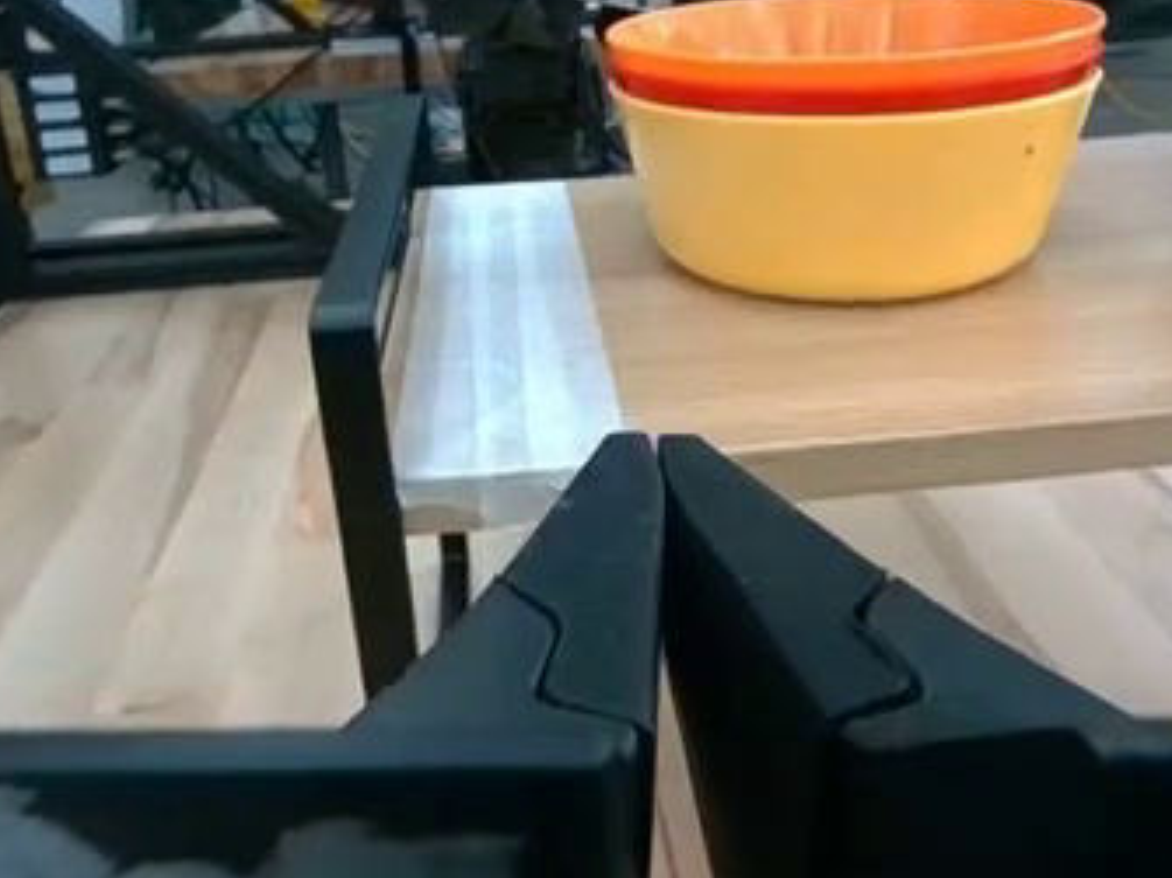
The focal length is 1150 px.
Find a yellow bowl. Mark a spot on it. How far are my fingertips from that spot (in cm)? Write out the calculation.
Where the fingertips would meet: pixel (679, 504), depth ≈ 10.9 cm
Yellow bowl: pixel (858, 152), depth ≈ 24.1 cm
Ahead = object depth − fingertip depth = 24.1 − 10.9 = 13.2 cm
Right of the fingertips ≈ 5.1 cm
Down from the fingertips ≈ -5.2 cm
Distance = √(ahead² + right² + down²) = √(13.2² + 5.1² + (-5.2)²) = 15.1 cm
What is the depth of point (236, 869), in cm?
3.4
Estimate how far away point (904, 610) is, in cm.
7.1
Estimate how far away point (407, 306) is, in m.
0.28
